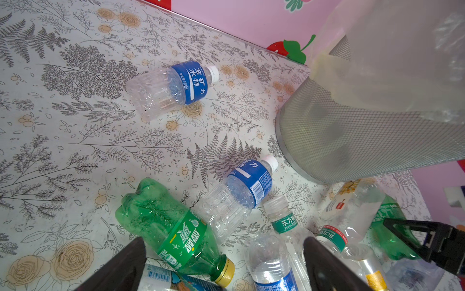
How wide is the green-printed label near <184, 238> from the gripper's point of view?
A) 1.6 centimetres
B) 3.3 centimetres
B
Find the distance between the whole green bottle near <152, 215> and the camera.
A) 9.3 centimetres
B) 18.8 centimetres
B
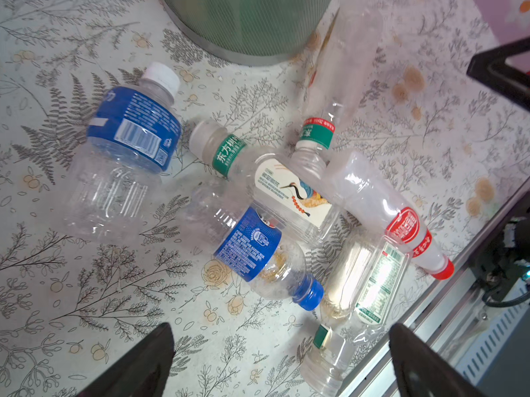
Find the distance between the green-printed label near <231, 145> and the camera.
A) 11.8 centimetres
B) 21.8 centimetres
B
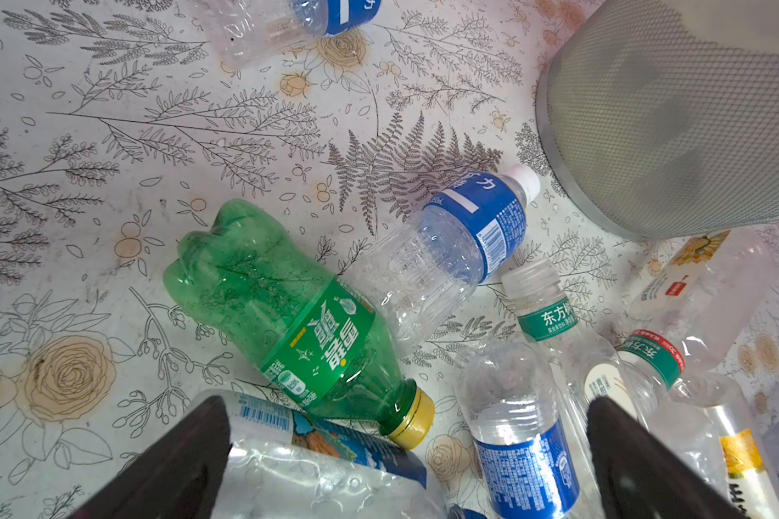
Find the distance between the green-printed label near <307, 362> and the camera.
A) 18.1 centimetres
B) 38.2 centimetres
A
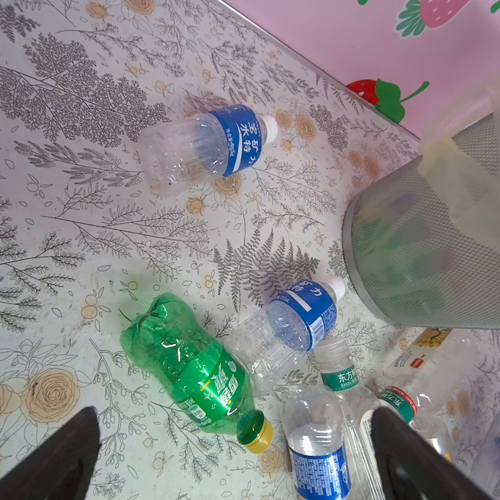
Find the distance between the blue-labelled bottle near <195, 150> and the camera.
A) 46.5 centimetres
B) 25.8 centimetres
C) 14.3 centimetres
B
